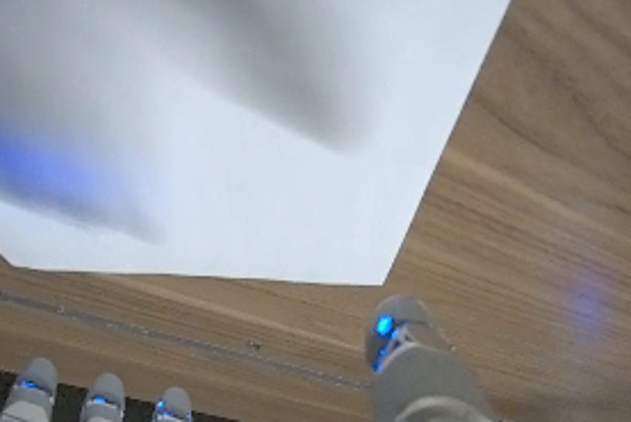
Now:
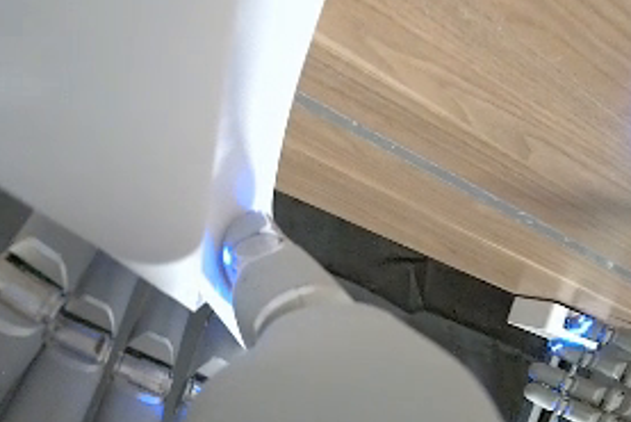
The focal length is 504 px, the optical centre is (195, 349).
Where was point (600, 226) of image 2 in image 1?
[560, 417]
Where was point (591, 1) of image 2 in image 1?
[481, 286]
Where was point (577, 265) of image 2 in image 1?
out of view
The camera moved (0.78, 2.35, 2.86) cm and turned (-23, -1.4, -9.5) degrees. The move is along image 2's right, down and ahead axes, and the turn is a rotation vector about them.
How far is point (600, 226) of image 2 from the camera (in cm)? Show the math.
Match in image 1: (560, 417)
Lens distortion: small, but non-square pixels can throw off triangulation
Depth ≈ 42.4 cm
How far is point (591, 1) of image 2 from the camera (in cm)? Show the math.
Match in image 1: (481, 286)
Lens distortion: small, but non-square pixels can throw off triangulation
Depth ≈ 19.8 cm
